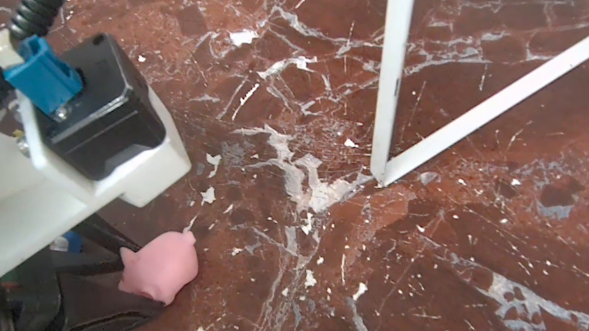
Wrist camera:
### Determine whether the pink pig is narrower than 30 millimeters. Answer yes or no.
No.

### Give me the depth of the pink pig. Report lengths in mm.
249

